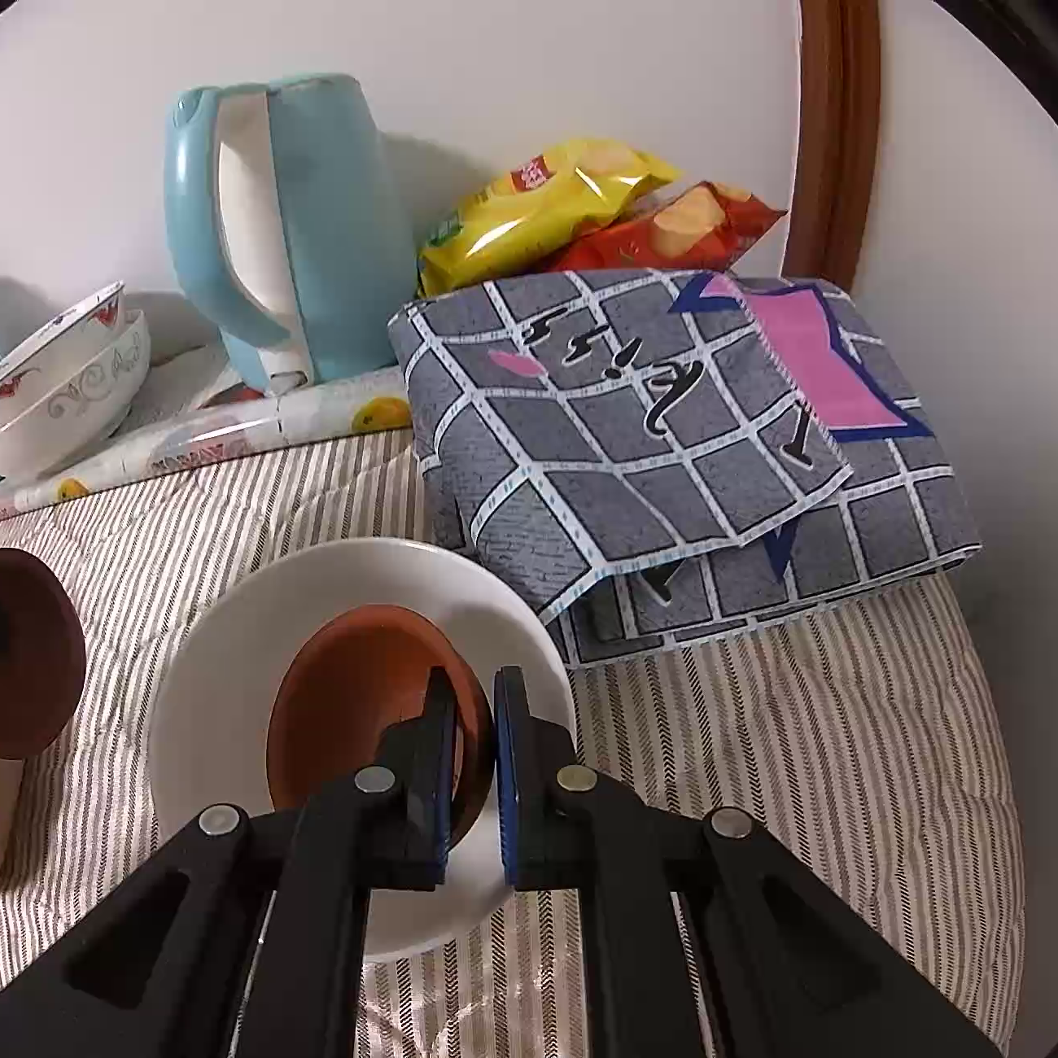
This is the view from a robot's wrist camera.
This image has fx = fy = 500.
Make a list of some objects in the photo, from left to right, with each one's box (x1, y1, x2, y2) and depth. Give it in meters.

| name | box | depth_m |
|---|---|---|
| white plate | [148, 538, 574, 960] | 0.134 |
| light blue kettle | [165, 75, 416, 392] | 0.213 |
| gray checkered folded cloth | [389, 270, 980, 667] | 0.187 |
| yellow snack bag | [418, 138, 680, 296] | 0.245 |
| red snack bag | [542, 181, 785, 271] | 0.197 |

